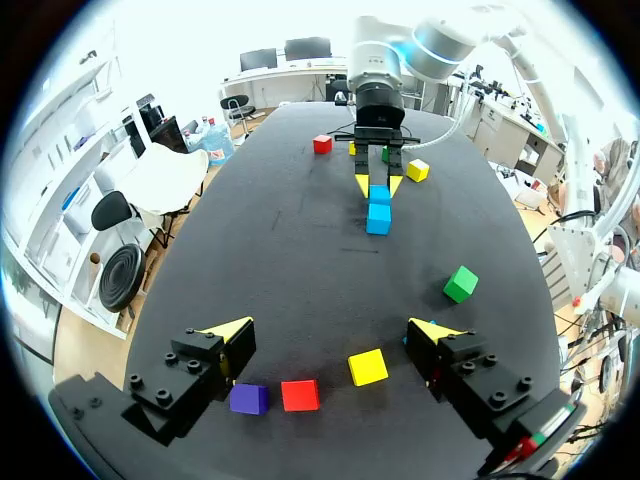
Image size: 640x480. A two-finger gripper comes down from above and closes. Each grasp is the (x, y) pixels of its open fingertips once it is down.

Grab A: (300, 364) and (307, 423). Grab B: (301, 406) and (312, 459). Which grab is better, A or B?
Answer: A

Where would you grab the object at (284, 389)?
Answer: [[276, 395], [330, 391]]

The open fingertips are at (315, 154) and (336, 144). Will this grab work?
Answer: Yes

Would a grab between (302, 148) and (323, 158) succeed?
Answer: No

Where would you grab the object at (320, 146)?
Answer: [[310, 146], [331, 151]]

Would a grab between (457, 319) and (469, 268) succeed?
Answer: Yes

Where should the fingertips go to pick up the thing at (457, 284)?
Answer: [[442, 276], [472, 299]]

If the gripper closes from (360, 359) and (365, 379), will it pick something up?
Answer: No

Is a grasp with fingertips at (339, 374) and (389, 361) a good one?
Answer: Yes

